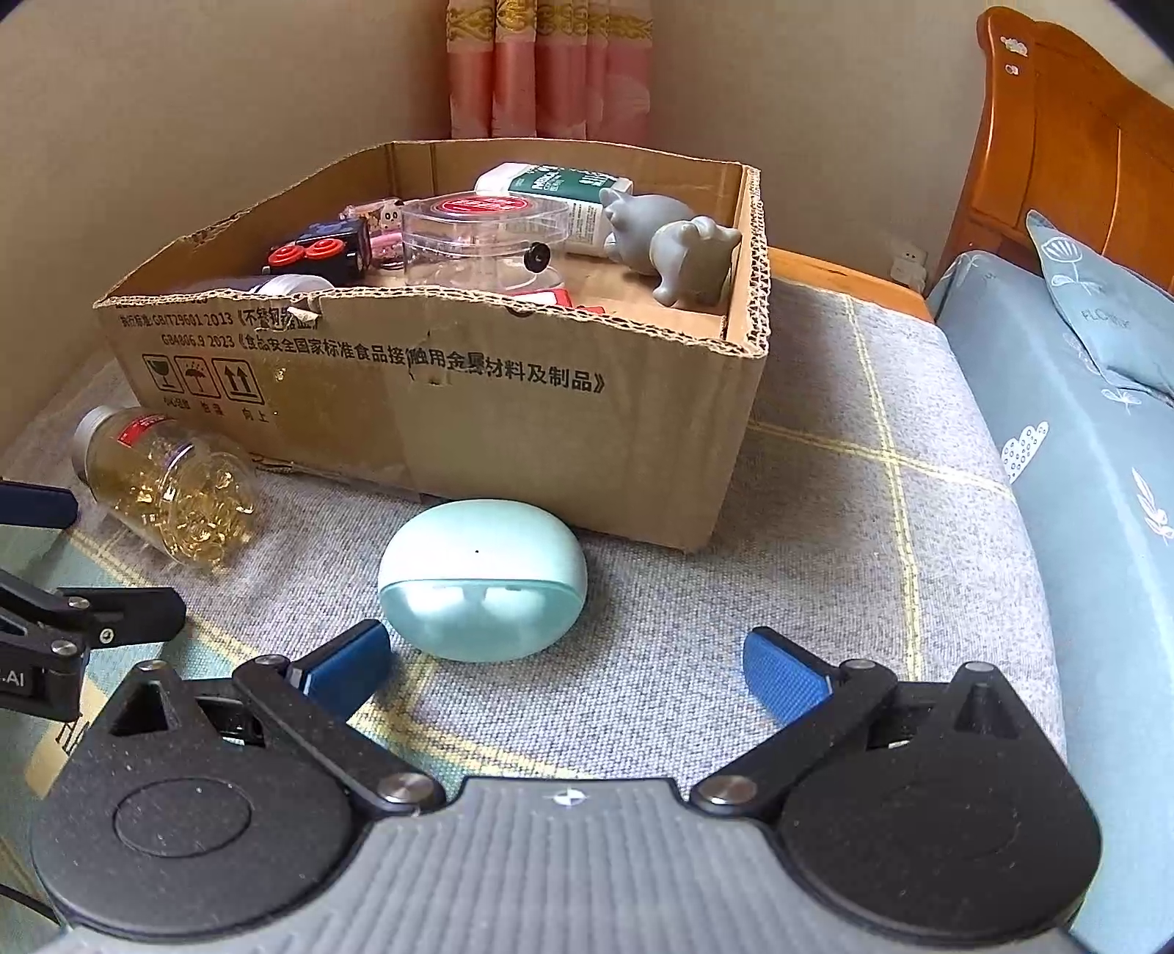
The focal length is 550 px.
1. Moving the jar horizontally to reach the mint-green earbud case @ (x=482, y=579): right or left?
Right
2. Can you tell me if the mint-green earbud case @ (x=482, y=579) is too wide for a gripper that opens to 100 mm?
No
